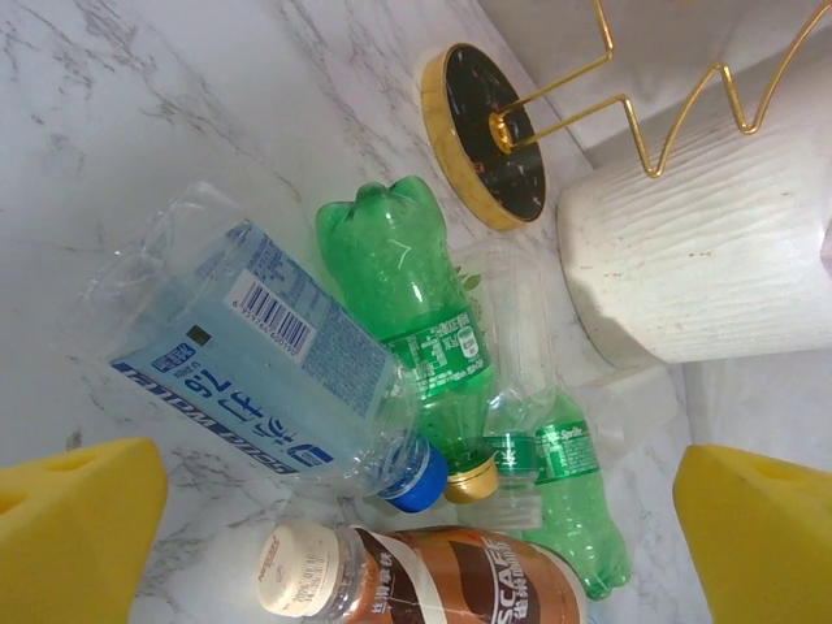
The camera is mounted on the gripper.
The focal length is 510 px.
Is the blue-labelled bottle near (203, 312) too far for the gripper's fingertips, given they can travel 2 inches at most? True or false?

True.

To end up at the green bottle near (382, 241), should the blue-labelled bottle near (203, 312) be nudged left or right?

Right.

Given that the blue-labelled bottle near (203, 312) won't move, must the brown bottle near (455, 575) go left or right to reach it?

Left.

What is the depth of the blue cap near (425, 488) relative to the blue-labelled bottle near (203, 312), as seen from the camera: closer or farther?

Farther.

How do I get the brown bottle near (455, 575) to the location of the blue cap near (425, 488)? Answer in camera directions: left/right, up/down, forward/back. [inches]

Left 0.5 inches, up 1.3 inches, forward 0.4 inches.

